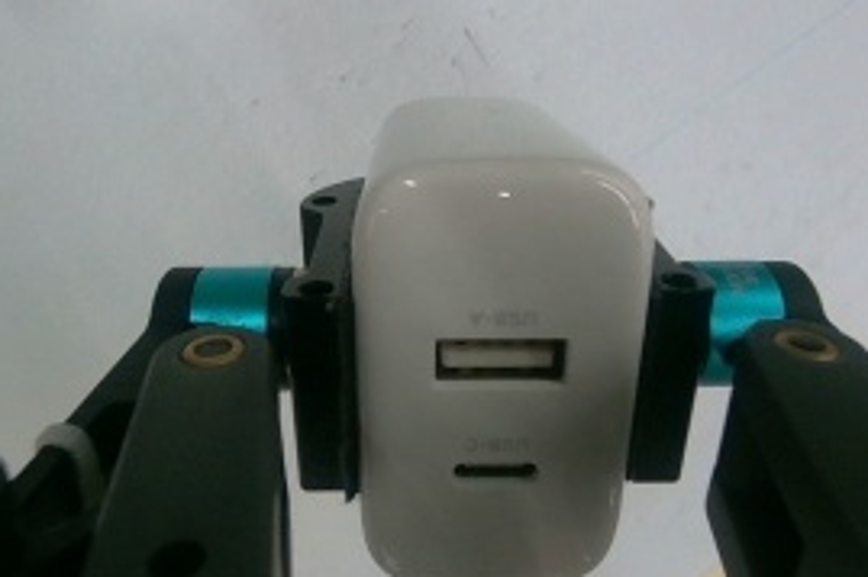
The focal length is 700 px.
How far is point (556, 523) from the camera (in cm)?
9.2
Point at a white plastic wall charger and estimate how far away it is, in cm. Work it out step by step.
Position in the image: (501, 236)
Endpoints: (359, 343), (640, 343)
Size in the image = 640 − 359 = 281 px
Actual size ≈ 3.3 cm
Depth = focal length × actual size ÷ size in the image = 700 × 3.3 ÷ 281 = 8.2 cm
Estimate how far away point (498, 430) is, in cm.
8.7
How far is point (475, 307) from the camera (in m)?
0.081
